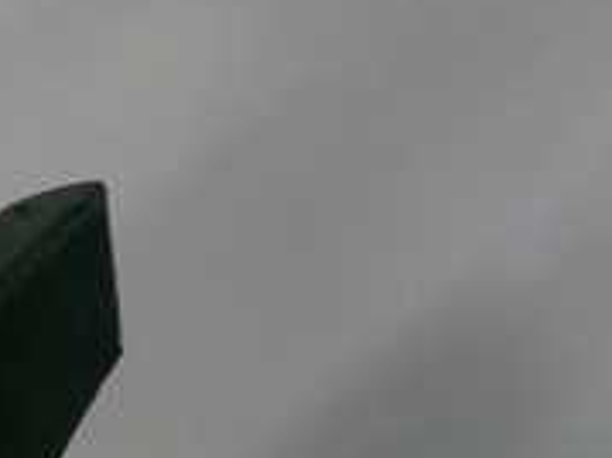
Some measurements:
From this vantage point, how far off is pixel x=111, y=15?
Roughly 214 millimetres from the viewpoint.
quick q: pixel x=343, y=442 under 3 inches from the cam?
no
